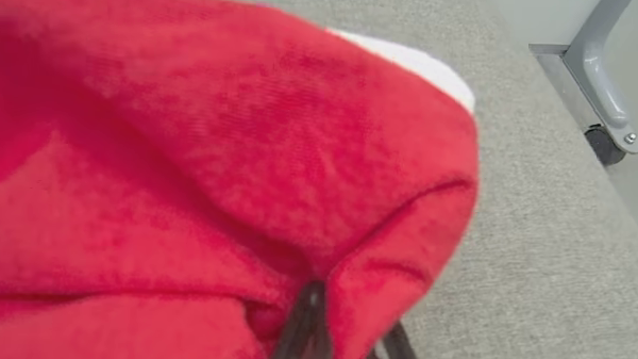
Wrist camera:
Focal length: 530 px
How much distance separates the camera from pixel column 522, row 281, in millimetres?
181 millimetres
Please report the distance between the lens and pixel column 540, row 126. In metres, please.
0.242 metres
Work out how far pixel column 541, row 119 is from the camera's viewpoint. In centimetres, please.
24.6 centimetres
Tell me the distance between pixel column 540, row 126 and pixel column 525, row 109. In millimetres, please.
11 millimetres
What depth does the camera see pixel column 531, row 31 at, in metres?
0.783 metres
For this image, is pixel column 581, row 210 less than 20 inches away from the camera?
Yes
